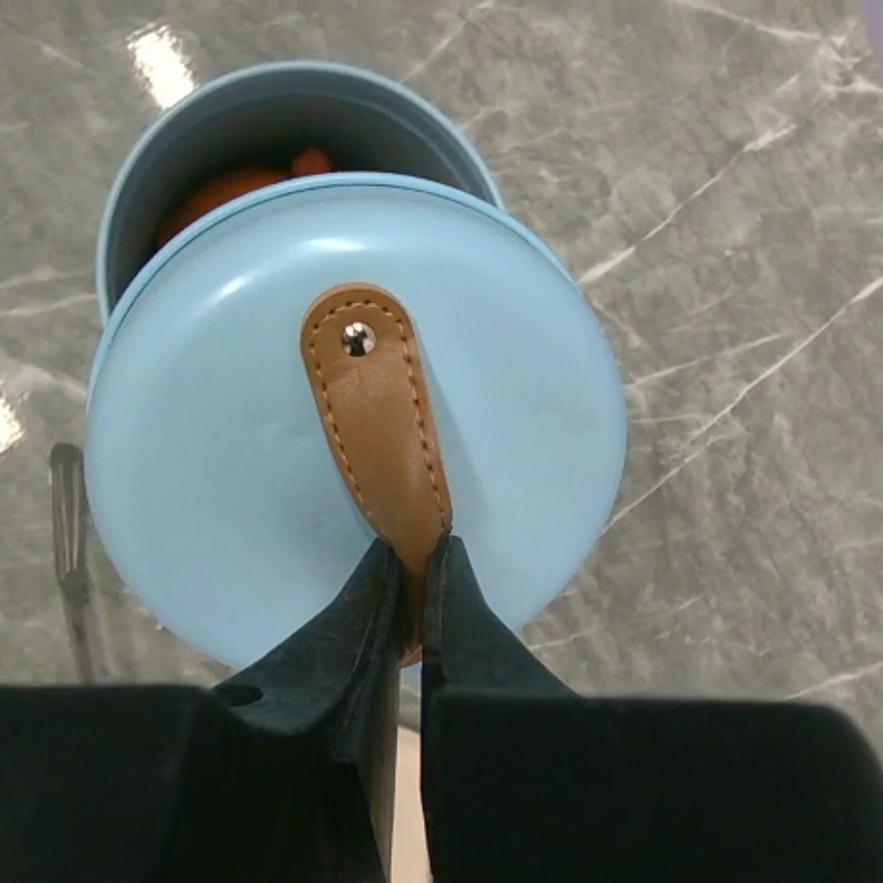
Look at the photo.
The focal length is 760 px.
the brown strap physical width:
18 millimeters
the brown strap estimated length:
50 millimeters
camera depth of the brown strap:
127 millimeters
